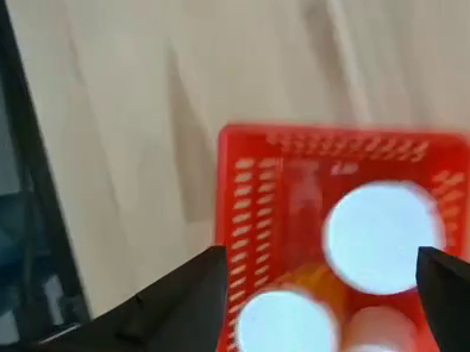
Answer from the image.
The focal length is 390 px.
Question: lateral/vertical alignment correction for the red slatted plastic basket at [436, 165]
Roughly is fine.
Answer: right 2 inches, up 0 inches

Question: Side of the white cap at [383, 219] with respect to the end effector: left or right?
Answer: right

Question: If the gripper moves 4 inches in the direction it points, is it still short of the white cap at [383, 219], or not?
Answer: no

Question: What is the remaining forward travel for the fingers to reach the red slatted plastic basket at [436, 165]? Roughly is fine.
Answer: 3 inches

